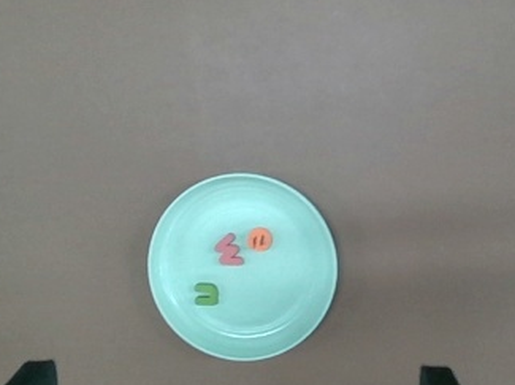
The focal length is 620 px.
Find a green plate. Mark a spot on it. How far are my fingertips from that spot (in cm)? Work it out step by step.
Where the fingertips would meet: at (244, 377), depth ≈ 16.4 cm
Green plate: at (243, 254), depth ≈ 65.9 cm
Ahead = object depth − fingertip depth = 65.9 − 16.4 = 49.5 cm
Right of the fingertips ≈ -3.3 cm
Down from the fingertips ≈ 4.7 cm
Straight-line distance = √(ahead² + right² + down²) = √(49.5² + (-3.3)² + 4.7²) = 49.8 cm
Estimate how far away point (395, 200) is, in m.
0.647
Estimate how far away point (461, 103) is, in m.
0.637
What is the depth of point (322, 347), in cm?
66.2
